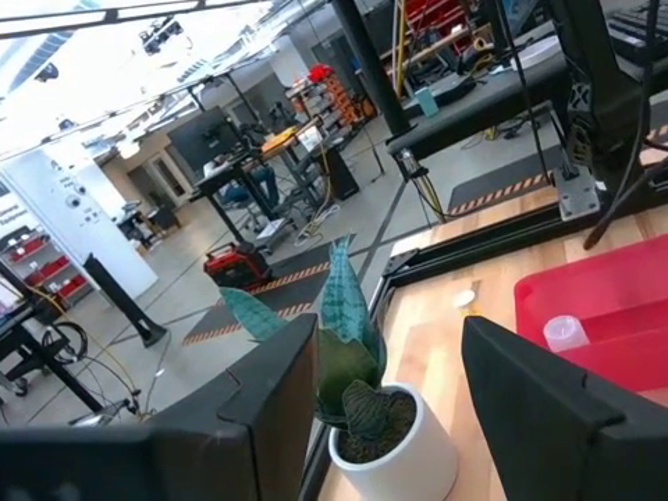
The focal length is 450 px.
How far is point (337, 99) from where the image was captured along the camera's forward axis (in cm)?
502.9

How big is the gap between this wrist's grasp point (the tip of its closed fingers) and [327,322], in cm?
31.9

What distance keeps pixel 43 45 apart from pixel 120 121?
1.030 metres

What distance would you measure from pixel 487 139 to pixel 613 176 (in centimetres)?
343.9

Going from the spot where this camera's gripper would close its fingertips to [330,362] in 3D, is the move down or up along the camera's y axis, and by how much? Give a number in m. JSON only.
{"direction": "down", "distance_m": 0.059}

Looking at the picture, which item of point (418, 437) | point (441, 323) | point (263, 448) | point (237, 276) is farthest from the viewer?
point (237, 276)

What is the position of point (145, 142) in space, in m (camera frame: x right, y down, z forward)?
(-2.129, -1.220, 5.194)

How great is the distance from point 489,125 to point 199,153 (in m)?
3.673

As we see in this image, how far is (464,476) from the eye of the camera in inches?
15.27

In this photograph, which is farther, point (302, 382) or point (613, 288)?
point (613, 288)

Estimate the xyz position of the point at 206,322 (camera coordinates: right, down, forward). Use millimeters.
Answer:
(-1019, 579, 3666)

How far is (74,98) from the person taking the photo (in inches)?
182.32

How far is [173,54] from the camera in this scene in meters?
4.931

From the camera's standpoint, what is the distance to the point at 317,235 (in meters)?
4.014

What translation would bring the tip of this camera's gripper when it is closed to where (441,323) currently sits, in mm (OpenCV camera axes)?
(129, 77, 485)

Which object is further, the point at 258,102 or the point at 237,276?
the point at 258,102

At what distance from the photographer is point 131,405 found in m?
3.053

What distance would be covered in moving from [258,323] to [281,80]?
201.80 inches

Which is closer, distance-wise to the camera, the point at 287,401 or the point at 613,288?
the point at 287,401

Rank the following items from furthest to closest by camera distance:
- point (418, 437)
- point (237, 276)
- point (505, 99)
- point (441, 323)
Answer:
point (237, 276) → point (505, 99) → point (441, 323) → point (418, 437)

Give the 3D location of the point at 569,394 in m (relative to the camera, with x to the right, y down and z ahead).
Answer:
(0.035, 0.021, 0.065)

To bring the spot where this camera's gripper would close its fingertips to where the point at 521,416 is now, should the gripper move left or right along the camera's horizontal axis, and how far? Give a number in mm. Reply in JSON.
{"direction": "right", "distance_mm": 18}

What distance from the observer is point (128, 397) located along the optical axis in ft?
10.369

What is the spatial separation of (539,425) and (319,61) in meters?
5.523

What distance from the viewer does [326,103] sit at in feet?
16.717

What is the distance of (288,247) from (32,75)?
2.792 metres

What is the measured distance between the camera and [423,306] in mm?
650
